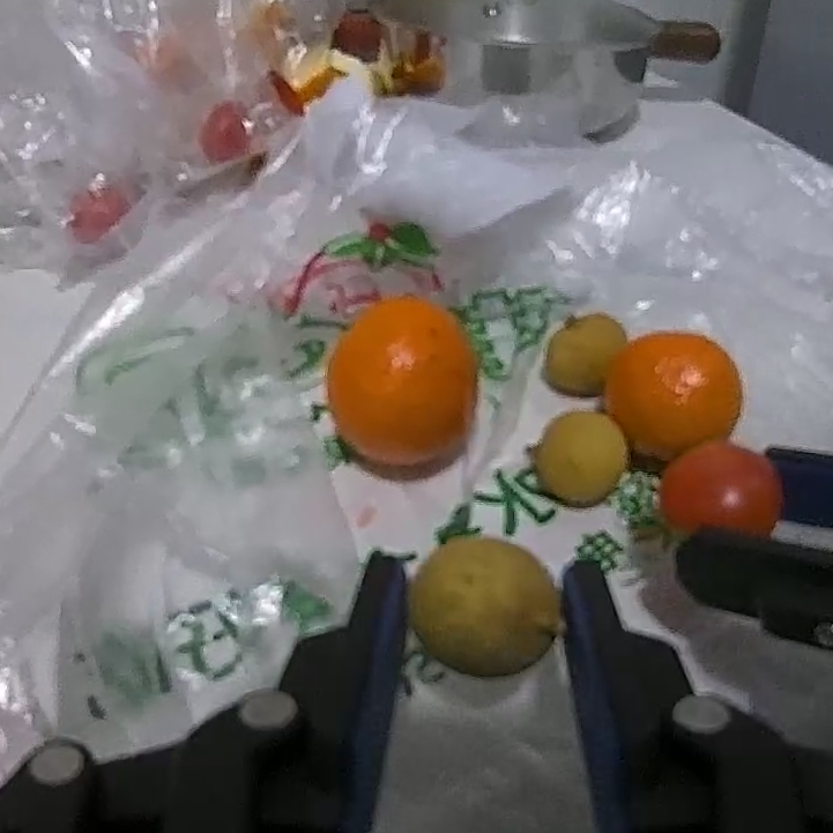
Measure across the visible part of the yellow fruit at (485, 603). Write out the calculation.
True size ≈ 2.4 cm
Edge pixels: (485, 535), (485, 678)
Apparent size = 678 − 535 = 143 px
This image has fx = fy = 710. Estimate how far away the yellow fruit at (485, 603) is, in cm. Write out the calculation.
Depth = focal length × true size / apparent size = 710 × 2.4 / 143 = 11.9 cm
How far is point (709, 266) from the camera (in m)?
0.235
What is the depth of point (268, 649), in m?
0.153
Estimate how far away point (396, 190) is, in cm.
19.5
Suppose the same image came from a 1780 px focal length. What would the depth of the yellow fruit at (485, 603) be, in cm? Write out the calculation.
Depth = focal length × true size / apparent size = 1780 × 2.4 / 143 = 29.9 cm
